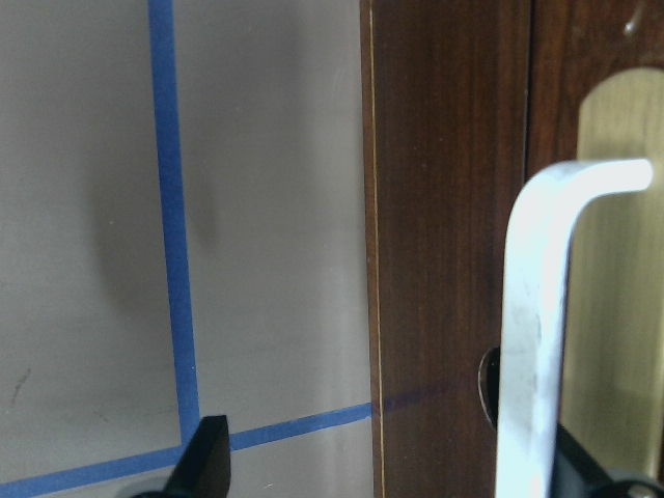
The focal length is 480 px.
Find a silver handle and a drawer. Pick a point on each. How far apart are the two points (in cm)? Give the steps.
Silver handle: pixel (535, 311), depth: about 10.6 cm
Drawer: pixel (561, 42), depth: about 14.5 cm
Gap across the image: about 8.1 cm
Depth gap = 14.5 - 10.6 = 3.9 cm
Total distance = sqrt(gap across the image^2 + depth gap^2) = sqrt(8.1^2 + 3.9^2) = 9.0 cm
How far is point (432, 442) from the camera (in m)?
0.23
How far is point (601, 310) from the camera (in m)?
0.12
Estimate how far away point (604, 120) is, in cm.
11.5
